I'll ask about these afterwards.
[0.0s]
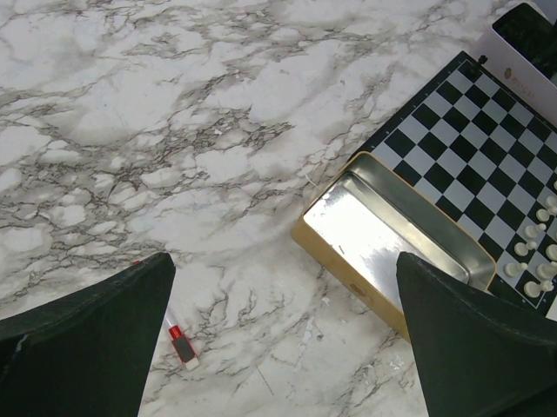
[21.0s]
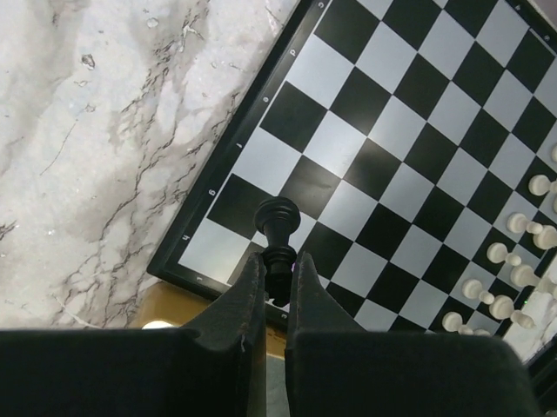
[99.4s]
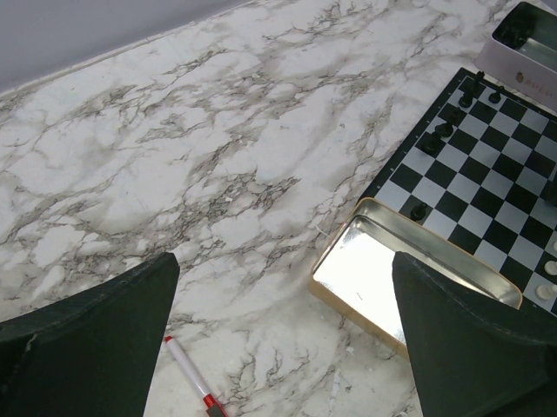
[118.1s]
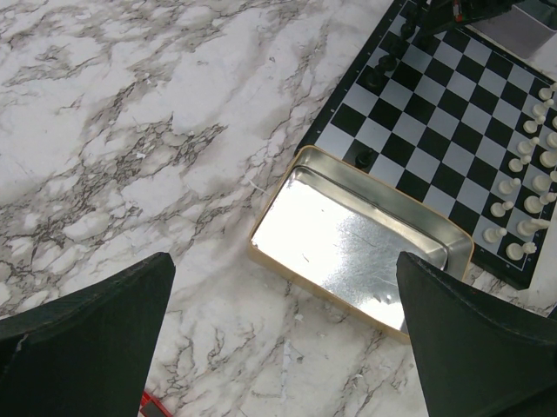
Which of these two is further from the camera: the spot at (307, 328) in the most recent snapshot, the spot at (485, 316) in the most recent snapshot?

Checking the spot at (307, 328) in the most recent snapshot against the spot at (485, 316) in the most recent snapshot, the farther from the camera turns out to be the spot at (307, 328) in the most recent snapshot.

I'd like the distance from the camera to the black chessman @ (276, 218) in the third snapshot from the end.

The black chessman @ (276, 218) in the third snapshot from the end sits 15 cm from the camera.

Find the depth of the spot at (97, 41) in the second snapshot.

The camera's distance to the spot at (97, 41) in the second snapshot comes out to 21 cm.

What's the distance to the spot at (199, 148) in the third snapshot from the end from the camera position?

From the lens, the spot at (199, 148) in the third snapshot from the end is about 24 cm away.

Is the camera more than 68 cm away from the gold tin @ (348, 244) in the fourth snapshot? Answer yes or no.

No

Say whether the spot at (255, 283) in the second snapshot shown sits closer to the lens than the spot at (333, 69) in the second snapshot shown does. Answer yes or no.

Yes

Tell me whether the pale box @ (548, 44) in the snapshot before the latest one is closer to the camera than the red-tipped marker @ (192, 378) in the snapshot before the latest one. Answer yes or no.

No

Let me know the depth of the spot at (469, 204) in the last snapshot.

The range from the camera to the spot at (469, 204) in the last snapshot is 39 cm.

